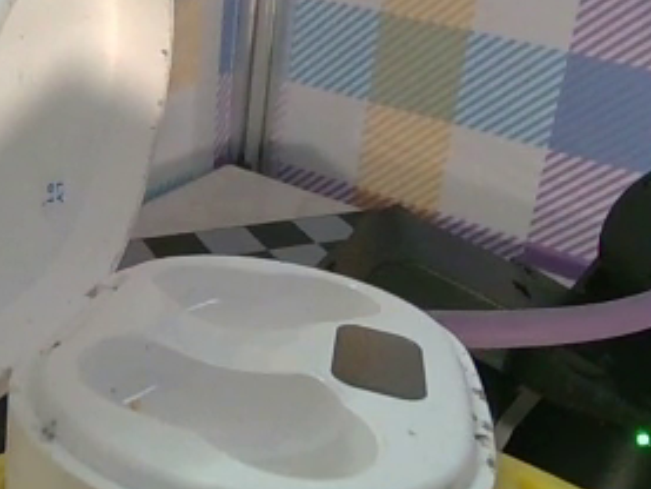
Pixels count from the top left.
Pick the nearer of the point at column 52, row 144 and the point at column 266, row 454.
The point at column 266, row 454.

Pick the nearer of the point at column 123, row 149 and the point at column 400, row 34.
The point at column 123, row 149.

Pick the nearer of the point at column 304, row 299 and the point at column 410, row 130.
The point at column 304, row 299.

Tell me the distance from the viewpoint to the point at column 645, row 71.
Approximately 762 millimetres.

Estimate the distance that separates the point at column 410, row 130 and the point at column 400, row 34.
Approximately 92 millimetres.

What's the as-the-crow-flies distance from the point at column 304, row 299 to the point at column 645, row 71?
Approximately 729 millimetres.

